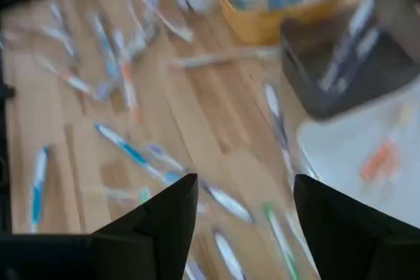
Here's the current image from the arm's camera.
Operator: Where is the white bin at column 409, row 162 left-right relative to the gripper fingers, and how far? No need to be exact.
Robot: 22 cm right
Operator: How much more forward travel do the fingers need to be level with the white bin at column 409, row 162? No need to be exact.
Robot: About 19 cm
